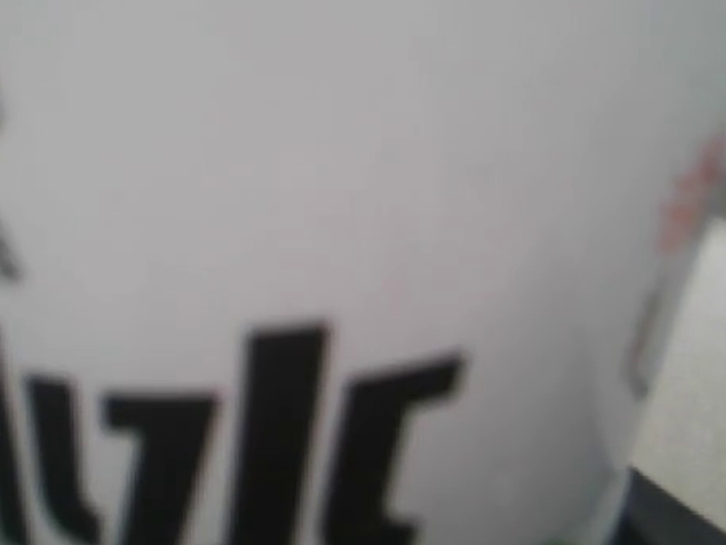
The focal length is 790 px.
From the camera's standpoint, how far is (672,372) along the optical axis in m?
0.165

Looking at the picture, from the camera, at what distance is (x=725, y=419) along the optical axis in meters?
0.156

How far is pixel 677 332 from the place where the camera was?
0.171m

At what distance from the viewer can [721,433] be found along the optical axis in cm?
15.4

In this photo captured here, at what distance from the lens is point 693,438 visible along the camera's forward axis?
0.154m
